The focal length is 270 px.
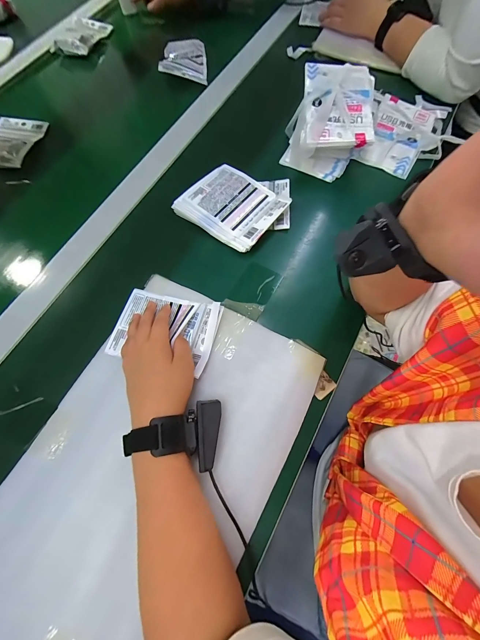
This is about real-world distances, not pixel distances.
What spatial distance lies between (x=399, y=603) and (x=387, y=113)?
0.658 m

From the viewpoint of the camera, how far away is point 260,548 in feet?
0.949

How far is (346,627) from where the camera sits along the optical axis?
178 mm

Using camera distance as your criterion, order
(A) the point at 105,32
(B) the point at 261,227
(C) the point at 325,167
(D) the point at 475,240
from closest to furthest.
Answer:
1. (D) the point at 475,240
2. (B) the point at 261,227
3. (C) the point at 325,167
4. (A) the point at 105,32

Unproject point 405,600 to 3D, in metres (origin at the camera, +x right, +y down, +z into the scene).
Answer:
(0.098, 0.165, 0.160)

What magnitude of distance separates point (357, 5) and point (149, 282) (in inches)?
27.72

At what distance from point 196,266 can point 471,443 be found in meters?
0.638

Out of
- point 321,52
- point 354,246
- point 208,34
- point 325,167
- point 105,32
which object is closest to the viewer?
point 354,246

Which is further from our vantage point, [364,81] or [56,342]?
[56,342]

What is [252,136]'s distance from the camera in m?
0.696

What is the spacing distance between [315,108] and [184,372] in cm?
43.2

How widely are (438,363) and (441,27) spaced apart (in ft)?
2.045

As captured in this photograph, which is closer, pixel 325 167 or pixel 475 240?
pixel 475 240

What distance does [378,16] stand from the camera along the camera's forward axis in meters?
0.540

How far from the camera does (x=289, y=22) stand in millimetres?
599

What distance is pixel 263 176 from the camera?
76.2cm

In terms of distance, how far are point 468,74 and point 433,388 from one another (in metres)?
0.543

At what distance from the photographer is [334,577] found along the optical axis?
0.209m

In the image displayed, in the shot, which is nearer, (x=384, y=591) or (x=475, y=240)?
(x=475, y=240)

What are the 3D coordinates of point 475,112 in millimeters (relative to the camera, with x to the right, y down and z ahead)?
(501, -441, 576)

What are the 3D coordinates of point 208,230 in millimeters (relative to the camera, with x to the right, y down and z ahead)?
(-48, -137, 416)

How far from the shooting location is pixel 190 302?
0.371 meters

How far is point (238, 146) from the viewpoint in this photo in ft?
2.334
